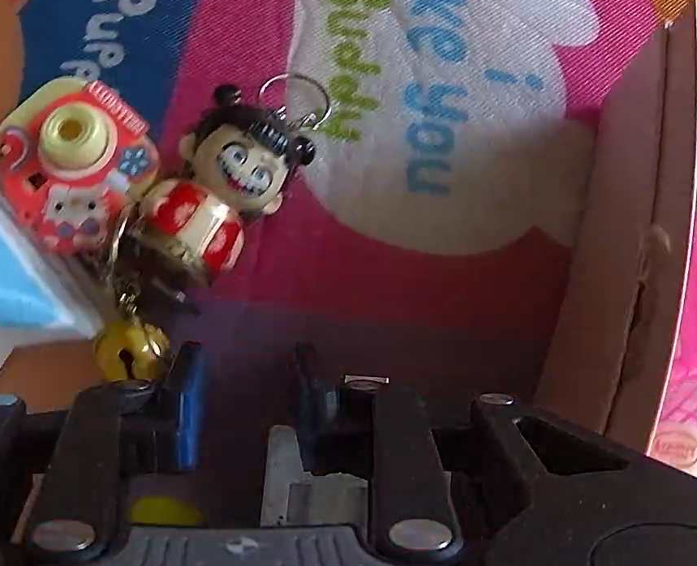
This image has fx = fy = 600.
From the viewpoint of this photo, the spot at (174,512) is 159 mm away.
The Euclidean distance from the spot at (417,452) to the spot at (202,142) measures 117 mm.
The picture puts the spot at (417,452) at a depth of 79 mm.
